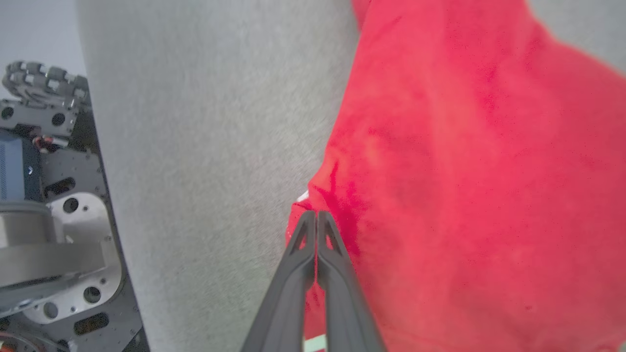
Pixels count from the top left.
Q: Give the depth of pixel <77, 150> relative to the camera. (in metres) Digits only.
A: 0.350
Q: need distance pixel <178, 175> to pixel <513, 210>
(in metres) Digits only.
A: 0.203
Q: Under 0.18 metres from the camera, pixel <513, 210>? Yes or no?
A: Yes.
